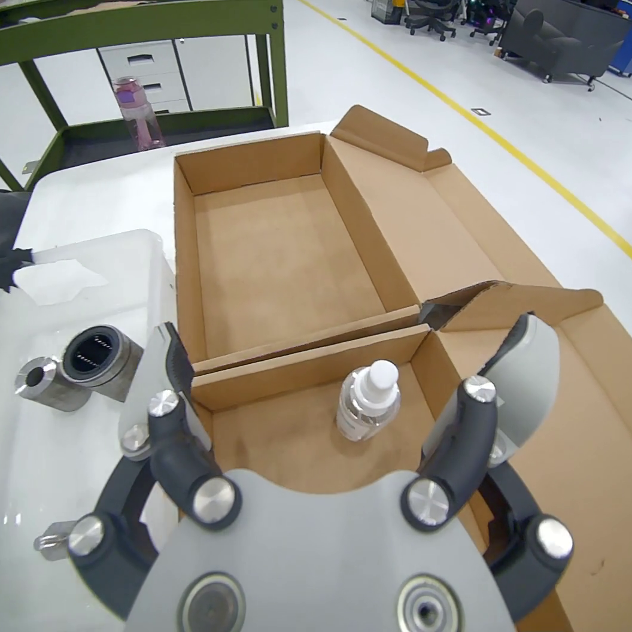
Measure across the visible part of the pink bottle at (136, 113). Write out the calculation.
True size ~ 7.3 cm
Edge pixels: (124, 119), (151, 107)
Apparent size = sqrt((151 - 124)**2 + (119 - 107)**2) = 30 px
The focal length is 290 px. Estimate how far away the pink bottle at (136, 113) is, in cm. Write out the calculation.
Depth = focal length * true size / apparent size = 290 * 7.3 / 30 = 70.6 cm
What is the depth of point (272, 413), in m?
0.274
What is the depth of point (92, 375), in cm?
21.9
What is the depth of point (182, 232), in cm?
33.4
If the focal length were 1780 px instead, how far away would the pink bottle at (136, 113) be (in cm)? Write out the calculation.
Depth = focal length * true size / apparent size = 1780 * 7.3 / 30 = 433.1 cm
